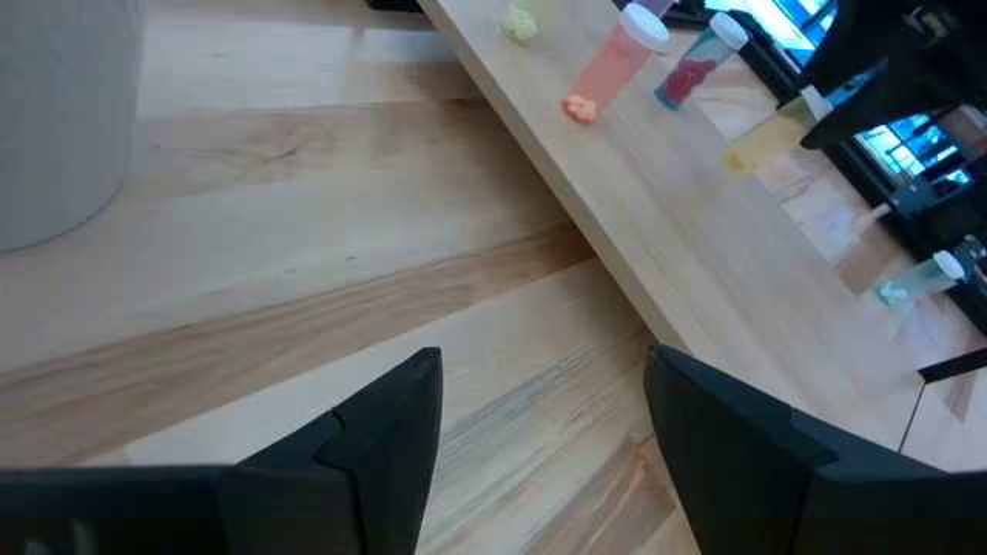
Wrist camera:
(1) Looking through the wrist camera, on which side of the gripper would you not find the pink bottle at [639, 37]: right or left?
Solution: left
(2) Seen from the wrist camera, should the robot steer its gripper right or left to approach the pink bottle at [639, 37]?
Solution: right
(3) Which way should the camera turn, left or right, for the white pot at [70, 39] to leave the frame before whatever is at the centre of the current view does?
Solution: right
